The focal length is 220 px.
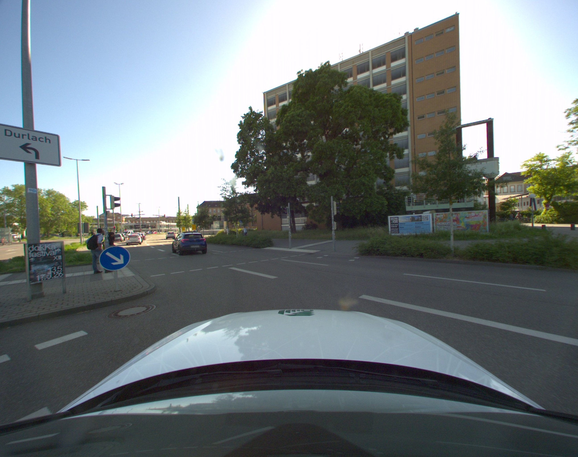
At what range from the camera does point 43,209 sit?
254 ft

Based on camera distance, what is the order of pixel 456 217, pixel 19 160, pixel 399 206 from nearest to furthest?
1. pixel 19 160
2. pixel 456 217
3. pixel 399 206

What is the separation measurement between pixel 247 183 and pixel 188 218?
17399 millimetres

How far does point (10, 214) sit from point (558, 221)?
459 feet

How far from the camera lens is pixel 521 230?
1582cm

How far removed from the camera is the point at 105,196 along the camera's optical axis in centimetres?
915

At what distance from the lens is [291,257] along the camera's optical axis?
1204cm

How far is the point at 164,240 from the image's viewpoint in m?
41.2

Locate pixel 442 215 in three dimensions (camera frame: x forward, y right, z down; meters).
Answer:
(17.08, 11.78, -0.94)

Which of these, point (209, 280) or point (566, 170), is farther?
point (566, 170)

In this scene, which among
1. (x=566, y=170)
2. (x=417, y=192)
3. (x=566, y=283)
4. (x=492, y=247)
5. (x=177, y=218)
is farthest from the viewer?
(x=177, y=218)

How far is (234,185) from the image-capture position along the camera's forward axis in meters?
23.1

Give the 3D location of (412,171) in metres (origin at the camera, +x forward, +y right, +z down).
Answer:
(11.14, 6.16, -2.85)

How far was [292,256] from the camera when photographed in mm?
12561

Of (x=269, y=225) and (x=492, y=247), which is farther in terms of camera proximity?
(x=269, y=225)

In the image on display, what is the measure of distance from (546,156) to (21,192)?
14124cm

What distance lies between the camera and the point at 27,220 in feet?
248

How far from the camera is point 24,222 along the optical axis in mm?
76499

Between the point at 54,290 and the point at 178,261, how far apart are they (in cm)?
620

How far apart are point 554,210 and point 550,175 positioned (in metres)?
5.01

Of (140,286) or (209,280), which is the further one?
(209,280)

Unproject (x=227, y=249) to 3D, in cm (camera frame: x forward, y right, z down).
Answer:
(1866, -569, 189)

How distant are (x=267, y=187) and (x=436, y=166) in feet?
51.5
